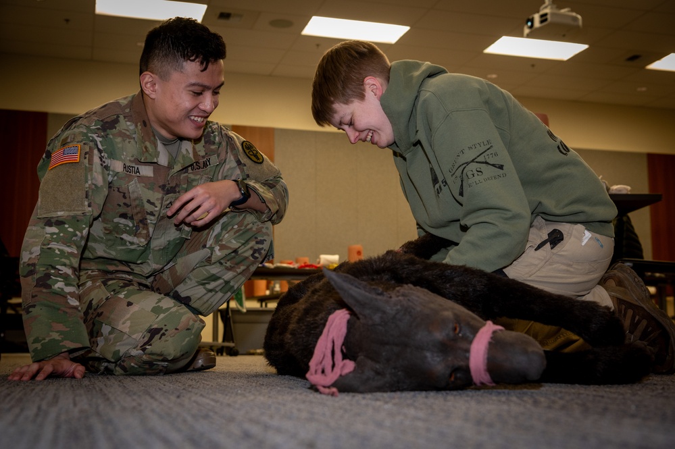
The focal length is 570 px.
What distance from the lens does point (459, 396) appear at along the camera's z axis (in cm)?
94

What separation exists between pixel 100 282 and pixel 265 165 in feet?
2.62

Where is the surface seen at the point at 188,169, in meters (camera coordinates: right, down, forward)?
(-0.56, -0.20, 2.10)

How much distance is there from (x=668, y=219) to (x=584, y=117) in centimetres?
211

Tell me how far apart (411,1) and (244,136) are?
116 inches

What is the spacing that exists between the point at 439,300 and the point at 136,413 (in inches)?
20.2

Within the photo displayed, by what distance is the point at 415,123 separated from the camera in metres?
1.65

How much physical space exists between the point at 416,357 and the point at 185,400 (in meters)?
0.40

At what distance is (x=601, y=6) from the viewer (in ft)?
18.9

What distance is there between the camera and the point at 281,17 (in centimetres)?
597

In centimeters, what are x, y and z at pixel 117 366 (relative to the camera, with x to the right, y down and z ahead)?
(-66, 43, 170)

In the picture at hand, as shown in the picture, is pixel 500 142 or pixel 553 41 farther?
pixel 553 41

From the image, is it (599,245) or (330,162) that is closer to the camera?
(599,245)

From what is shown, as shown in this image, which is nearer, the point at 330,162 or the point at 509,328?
the point at 509,328

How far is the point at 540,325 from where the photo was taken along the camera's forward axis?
1.57 meters

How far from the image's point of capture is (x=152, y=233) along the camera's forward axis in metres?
2.03

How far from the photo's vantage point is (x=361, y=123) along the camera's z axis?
1.73m

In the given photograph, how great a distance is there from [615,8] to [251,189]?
534cm

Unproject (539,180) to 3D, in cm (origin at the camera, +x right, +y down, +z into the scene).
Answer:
(56, -12, 157)

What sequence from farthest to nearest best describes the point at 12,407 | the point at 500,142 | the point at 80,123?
the point at 80,123 → the point at 500,142 → the point at 12,407

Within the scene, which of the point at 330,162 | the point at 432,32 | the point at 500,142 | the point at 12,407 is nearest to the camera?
the point at 12,407

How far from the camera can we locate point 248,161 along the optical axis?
2264 mm

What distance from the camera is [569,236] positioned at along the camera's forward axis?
1.56 meters
